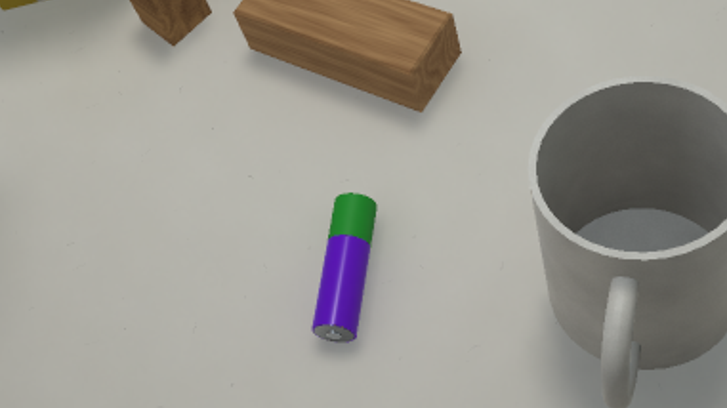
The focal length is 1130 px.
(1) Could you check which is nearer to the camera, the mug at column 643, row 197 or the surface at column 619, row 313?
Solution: The surface at column 619, row 313.
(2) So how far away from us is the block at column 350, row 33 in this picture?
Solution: 58.3 centimetres.
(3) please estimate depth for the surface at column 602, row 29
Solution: 59.4 centimetres.
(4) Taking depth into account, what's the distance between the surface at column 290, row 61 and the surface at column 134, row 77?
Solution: 9.6 centimetres.
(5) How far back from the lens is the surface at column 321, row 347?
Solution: 53.5 centimetres.
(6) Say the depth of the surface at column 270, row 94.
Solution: 61.9 centimetres.
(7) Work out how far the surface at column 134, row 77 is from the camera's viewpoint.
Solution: 64.7 centimetres.
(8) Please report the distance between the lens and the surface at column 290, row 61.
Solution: 62.2 centimetres.
